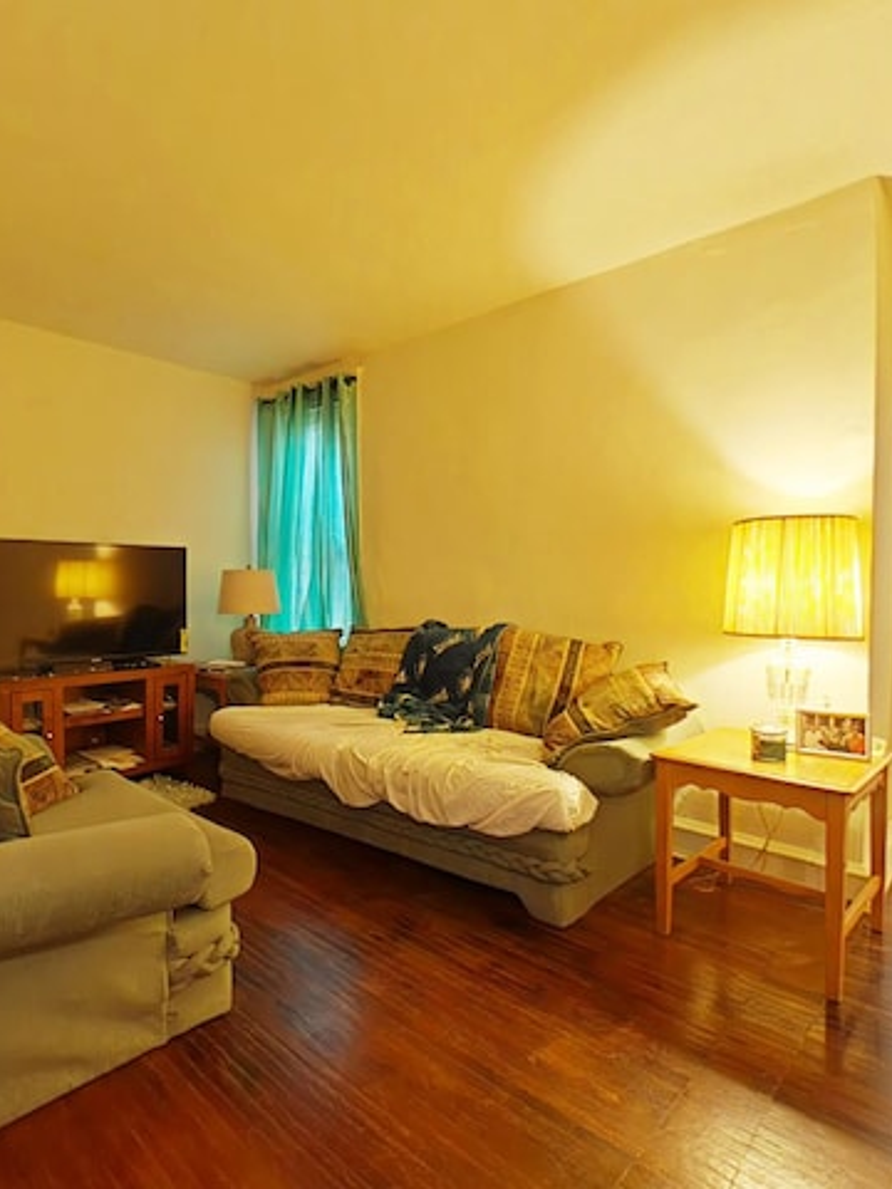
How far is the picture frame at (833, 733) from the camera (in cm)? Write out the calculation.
Edge pixels: (795, 730), (870, 737)
Real size ≈ 24.6 cm
Apparent size = sqrt((870 - 795)^2 + (737 - 730)^2) = 75 px
Focal length ≈ 690 px
Depth = focal length * real size / apparent size = 690 * 24.6 / 75 = 226.3 cm
